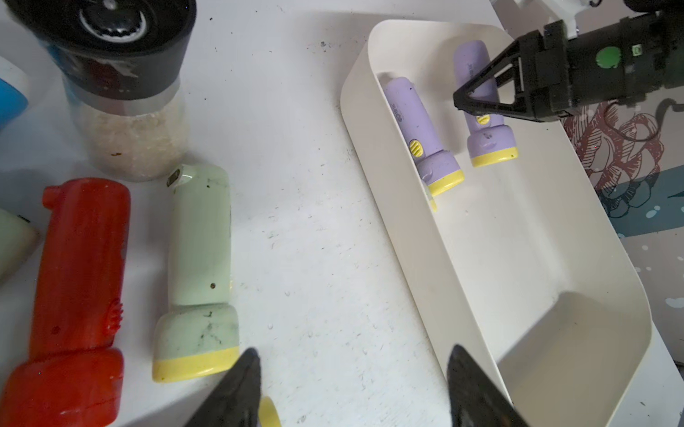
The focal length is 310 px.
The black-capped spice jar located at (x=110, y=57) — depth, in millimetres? Looks like 111 millimetres.
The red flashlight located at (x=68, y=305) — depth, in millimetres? Looks like 162 millimetres.
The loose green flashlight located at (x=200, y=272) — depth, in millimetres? Looks like 190 millimetres.
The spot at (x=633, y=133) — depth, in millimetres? Looks like 478 millimetres.
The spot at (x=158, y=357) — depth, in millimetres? Looks like 175 millimetres.
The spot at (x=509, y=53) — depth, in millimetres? Looks like 256 millimetres.
